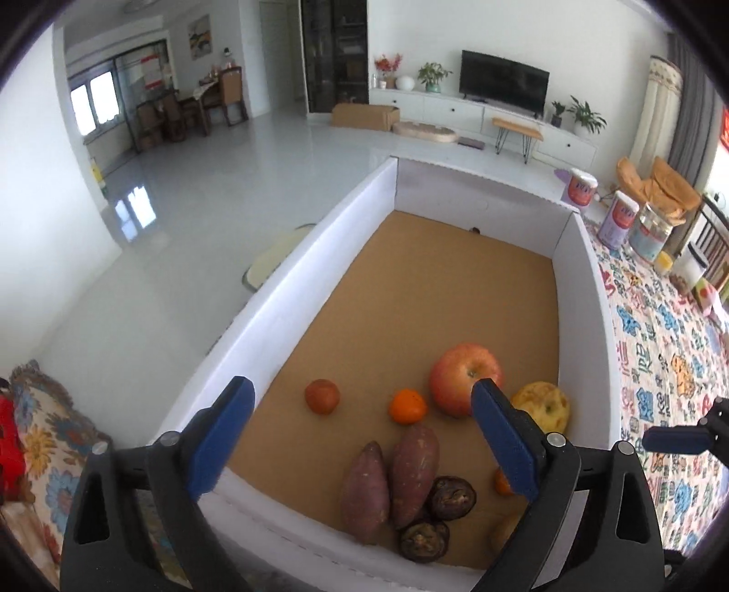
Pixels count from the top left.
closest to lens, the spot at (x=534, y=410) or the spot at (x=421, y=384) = spot at (x=534, y=410)
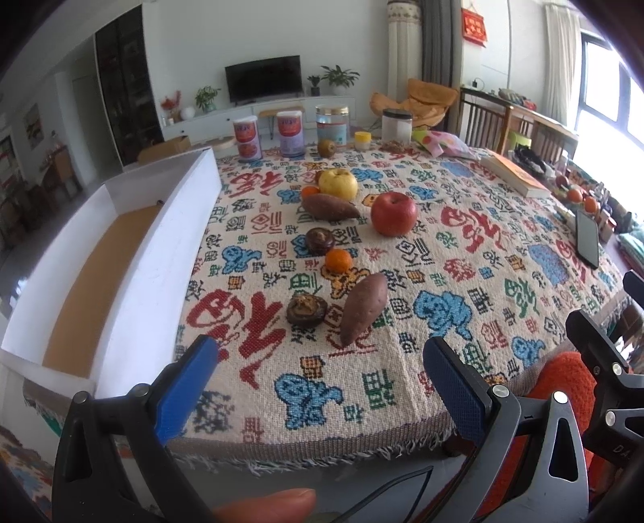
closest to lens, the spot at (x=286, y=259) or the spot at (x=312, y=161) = spot at (x=286, y=259)
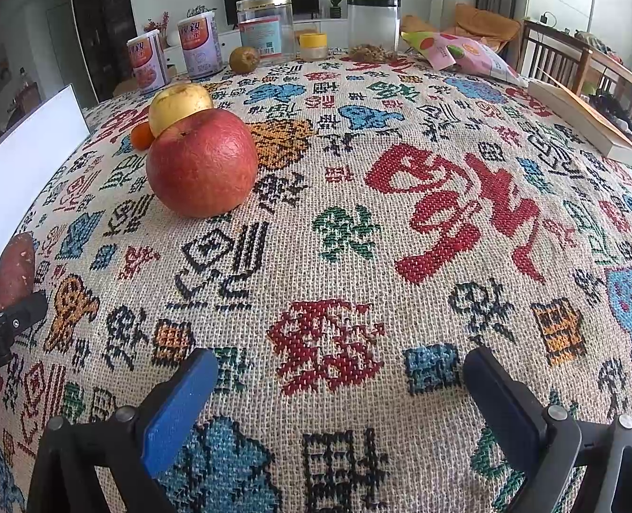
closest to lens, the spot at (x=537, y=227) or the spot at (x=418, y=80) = spot at (x=537, y=227)
